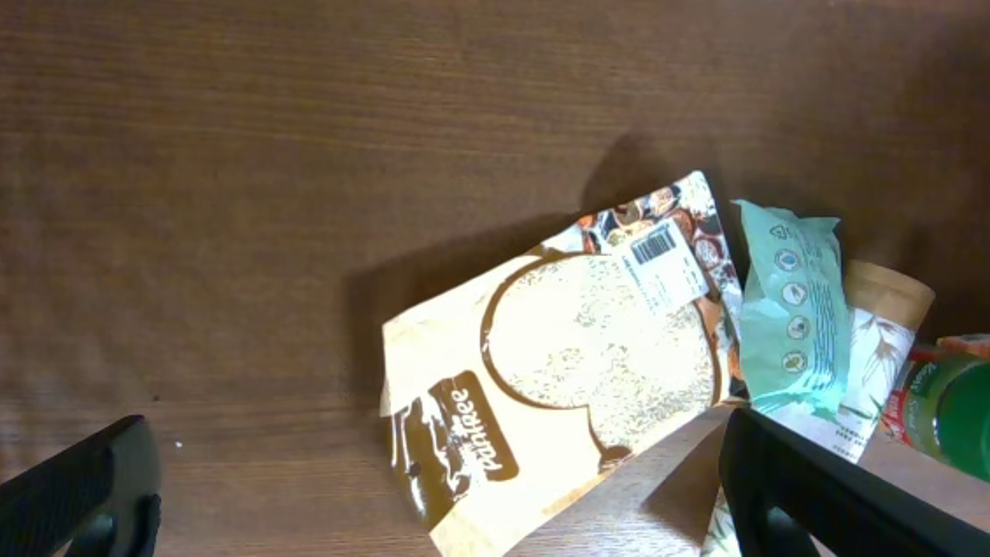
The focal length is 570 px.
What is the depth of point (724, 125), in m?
0.352
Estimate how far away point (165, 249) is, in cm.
30.6
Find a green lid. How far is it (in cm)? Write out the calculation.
Position in the image: (969, 417)
Edges: (969, 368), (969, 472)
Apparent span = 472 - 368 = 104 px
Real span: about 5.5 cm
Depth = focal length * real span / apparent span = 570 * 5.5 / 104 = 30.1 cm
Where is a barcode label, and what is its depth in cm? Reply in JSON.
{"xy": [657, 242], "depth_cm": 33.2}
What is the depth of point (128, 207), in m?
0.302
